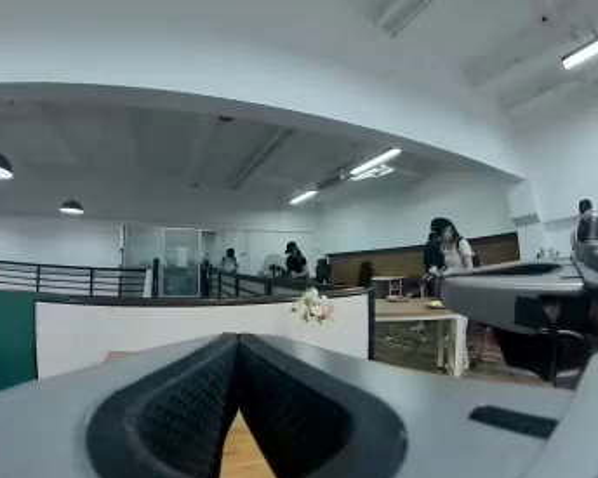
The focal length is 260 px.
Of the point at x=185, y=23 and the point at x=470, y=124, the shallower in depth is the point at x=185, y=23.
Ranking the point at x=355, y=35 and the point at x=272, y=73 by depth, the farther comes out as the point at x=355, y=35.
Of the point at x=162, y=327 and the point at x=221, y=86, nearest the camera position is the point at x=162, y=327.
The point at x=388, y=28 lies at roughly 2.26 meters from the camera.
